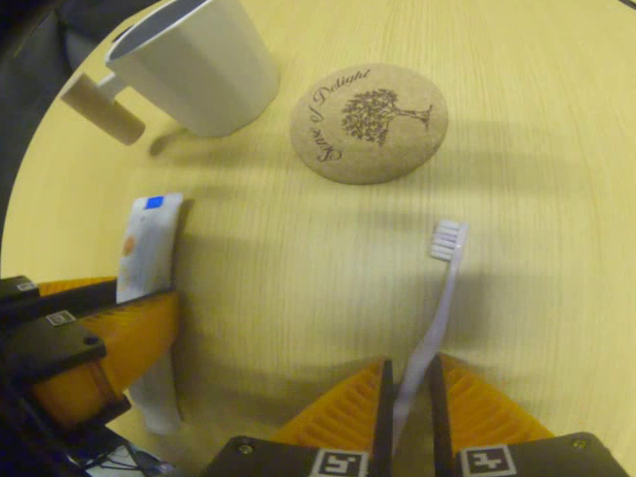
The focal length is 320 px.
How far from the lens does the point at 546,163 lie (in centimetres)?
14.9

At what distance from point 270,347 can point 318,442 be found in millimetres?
101

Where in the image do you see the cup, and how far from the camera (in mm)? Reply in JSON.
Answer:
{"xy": [196, 63], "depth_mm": 145}

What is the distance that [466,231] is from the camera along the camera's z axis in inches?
6.21

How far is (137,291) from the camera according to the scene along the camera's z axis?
199 mm

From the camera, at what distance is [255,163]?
0.21 meters

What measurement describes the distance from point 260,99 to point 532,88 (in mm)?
189

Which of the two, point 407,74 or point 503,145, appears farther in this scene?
point 407,74

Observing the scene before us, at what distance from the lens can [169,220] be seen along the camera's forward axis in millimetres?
210

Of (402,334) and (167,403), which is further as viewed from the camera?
(167,403)

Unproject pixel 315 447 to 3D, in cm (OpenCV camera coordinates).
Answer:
(-0.5, 6.7, 7.3)

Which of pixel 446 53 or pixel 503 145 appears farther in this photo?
pixel 446 53

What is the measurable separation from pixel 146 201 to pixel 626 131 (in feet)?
1.16

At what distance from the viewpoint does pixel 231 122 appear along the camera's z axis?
212mm

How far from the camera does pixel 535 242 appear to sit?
14.4 centimetres

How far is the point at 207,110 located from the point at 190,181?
6.1 cm

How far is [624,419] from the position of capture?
0.319 feet

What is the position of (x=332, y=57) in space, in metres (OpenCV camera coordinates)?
(0.001, -0.160, 0.213)

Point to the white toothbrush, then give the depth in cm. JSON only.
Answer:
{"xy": [428, 344], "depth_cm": 14.7}
